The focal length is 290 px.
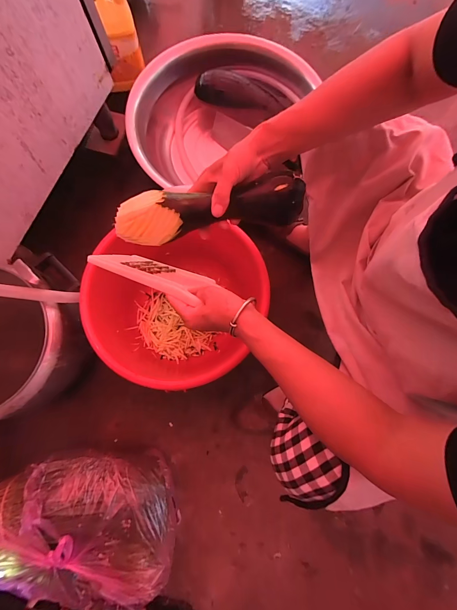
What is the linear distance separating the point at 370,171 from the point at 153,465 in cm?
74.5

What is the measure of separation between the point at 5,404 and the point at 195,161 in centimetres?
83.2

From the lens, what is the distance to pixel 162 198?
430 millimetres

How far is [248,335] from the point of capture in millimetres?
371

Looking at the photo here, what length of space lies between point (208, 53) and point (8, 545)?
4.276ft

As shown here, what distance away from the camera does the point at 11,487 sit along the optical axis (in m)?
0.586

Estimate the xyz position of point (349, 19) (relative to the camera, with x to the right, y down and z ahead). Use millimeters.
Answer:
(456, -1076, 1095)

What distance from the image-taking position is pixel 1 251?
0.693 meters

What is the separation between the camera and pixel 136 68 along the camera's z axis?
3.138 feet

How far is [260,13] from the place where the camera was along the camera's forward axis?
110.6 cm

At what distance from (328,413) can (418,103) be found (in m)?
0.391

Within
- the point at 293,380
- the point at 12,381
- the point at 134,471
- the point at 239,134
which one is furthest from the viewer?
the point at 239,134

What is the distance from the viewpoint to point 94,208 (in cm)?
102.0

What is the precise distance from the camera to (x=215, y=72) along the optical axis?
2.851 ft

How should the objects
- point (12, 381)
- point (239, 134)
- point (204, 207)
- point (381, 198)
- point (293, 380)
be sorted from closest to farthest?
point (293, 380)
point (204, 207)
point (381, 198)
point (12, 381)
point (239, 134)

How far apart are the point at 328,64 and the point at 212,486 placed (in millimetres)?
1507

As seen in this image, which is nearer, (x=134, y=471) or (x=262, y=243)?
(x=134, y=471)

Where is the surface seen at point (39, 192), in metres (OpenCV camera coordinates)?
(-0.478, -0.284, 0.735)

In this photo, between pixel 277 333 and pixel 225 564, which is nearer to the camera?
pixel 277 333

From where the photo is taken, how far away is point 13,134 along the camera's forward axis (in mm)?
611

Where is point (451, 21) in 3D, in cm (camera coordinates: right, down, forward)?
(19.6, -24.9, 25.5)

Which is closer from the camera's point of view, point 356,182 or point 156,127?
point 356,182

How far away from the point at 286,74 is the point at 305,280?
2.082 ft
